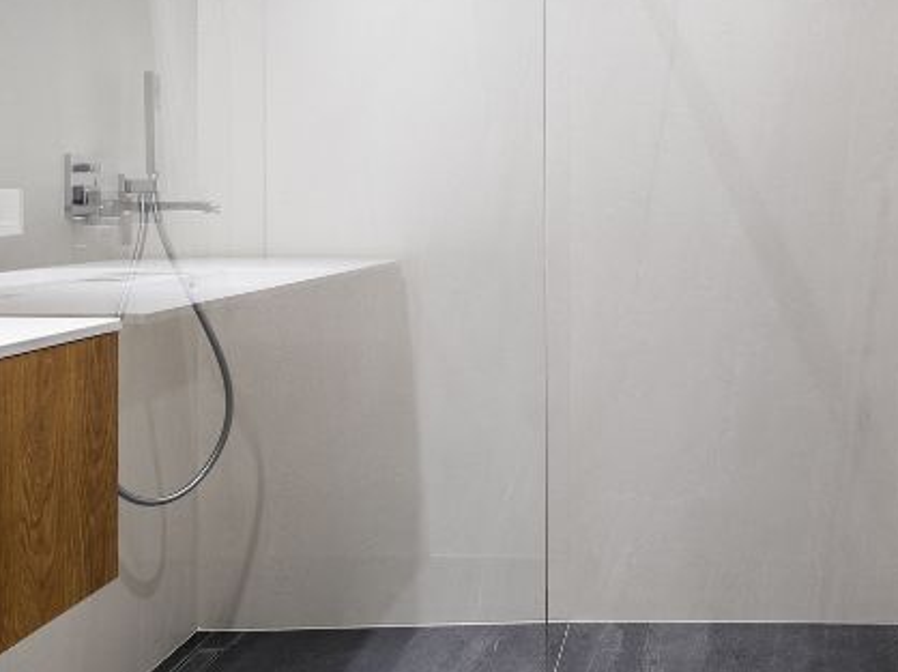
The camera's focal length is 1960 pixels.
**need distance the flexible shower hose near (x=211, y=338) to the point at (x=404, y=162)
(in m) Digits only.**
0.93

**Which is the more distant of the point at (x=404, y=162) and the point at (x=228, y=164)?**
point at (x=404, y=162)

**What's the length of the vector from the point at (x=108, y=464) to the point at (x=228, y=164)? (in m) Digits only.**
0.61

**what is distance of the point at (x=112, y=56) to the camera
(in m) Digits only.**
3.45

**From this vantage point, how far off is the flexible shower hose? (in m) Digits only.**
3.72

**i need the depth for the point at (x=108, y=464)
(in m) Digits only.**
3.57

